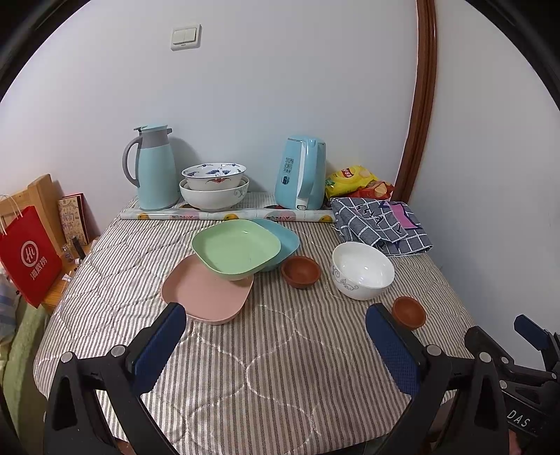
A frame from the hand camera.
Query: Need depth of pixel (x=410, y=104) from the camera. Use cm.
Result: 55.8 centimetres
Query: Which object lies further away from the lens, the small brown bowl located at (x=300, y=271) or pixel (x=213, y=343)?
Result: the small brown bowl located at (x=300, y=271)
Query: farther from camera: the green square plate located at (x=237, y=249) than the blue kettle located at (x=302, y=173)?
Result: no
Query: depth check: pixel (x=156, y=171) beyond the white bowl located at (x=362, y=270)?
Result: yes
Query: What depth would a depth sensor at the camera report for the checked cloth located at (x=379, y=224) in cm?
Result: 52.2 centimetres
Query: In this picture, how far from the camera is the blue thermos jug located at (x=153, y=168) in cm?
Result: 48.4 centimetres
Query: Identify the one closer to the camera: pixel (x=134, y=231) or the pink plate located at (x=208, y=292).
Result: the pink plate located at (x=208, y=292)
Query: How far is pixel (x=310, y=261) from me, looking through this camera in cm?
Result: 39.8 centimetres
